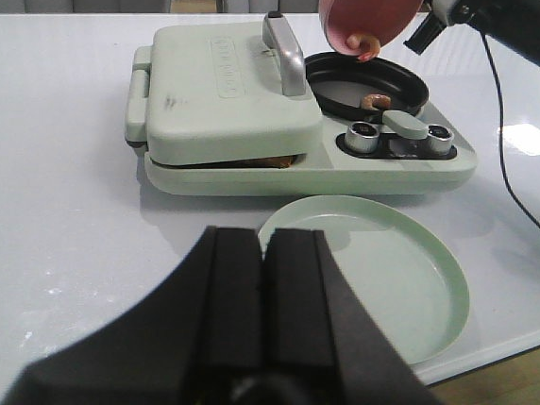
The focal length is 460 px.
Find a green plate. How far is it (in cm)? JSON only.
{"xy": [402, 273], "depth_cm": 41.5}
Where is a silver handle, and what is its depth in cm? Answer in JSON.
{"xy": [278, 37], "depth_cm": 46.2}
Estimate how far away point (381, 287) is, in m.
0.399
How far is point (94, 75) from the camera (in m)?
0.669
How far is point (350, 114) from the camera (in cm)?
51.5
